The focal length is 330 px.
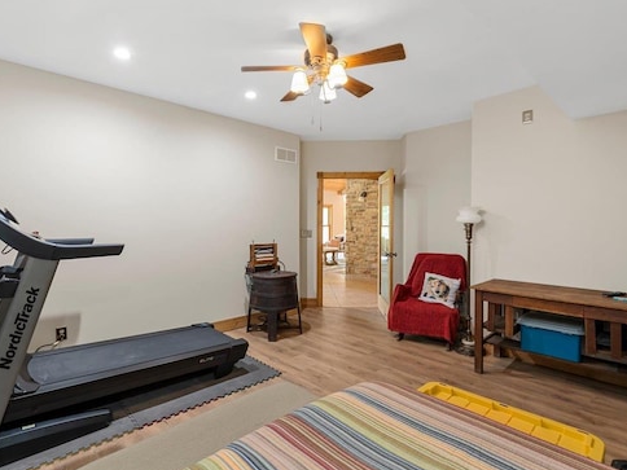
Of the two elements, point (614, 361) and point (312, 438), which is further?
point (614, 361)

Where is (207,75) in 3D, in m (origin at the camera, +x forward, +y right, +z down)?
(2.89, -0.96, -1.43)

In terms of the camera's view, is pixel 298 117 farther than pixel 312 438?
Yes

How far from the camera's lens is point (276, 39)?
233 cm

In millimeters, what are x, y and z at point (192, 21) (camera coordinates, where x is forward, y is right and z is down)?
(2092, -804, -1404)

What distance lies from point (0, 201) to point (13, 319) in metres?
1.36

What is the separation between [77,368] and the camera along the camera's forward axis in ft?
7.55

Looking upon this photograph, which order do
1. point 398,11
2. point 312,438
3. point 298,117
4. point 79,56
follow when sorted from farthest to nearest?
point 298,117
point 79,56
point 398,11
point 312,438

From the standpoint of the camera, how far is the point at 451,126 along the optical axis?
449 centimetres

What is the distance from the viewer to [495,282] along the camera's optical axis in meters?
3.40

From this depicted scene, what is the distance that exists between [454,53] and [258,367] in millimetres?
3096

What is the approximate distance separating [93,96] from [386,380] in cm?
373

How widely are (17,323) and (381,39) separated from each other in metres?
2.92

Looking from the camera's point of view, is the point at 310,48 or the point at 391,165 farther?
the point at 391,165

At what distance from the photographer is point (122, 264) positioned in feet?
10.5

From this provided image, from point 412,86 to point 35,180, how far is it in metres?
3.51

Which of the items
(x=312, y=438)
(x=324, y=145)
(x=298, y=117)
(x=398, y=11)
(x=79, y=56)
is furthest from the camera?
(x=324, y=145)

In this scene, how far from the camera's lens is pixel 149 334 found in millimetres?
3124

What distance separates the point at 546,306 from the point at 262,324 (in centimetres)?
300

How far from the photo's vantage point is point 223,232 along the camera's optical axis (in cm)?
409

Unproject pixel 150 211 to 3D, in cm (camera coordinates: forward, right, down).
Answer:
(341, -175, -25)

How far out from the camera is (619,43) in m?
1.90

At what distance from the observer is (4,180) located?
2.49 metres
